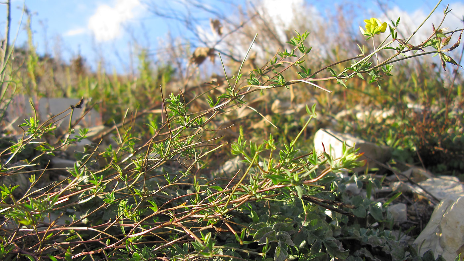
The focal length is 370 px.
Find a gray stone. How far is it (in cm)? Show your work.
Location: (351, 141)
Edge pixels: (314, 137), (389, 157)
Span in the image = √((389 - 314)² + (157 - 137)²) = 78 px
True span ≈ 15.6 cm
Depth = focal length · true span / span in the image = 370 · 15.6 / 78 = 74.0 cm
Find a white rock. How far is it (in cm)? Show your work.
Location: (51, 110)
Edge pixels: (8, 107), (101, 116)
Span in the image = √((101 - 8)² + (116 - 107)²) = 93 px
True span ≈ 26.7 cm
Depth = focal length · true span / span in the image = 370 · 26.7 / 93 = 106.2 cm
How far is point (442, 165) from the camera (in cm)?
74.9
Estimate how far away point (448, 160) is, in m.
0.763
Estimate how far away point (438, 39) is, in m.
0.354
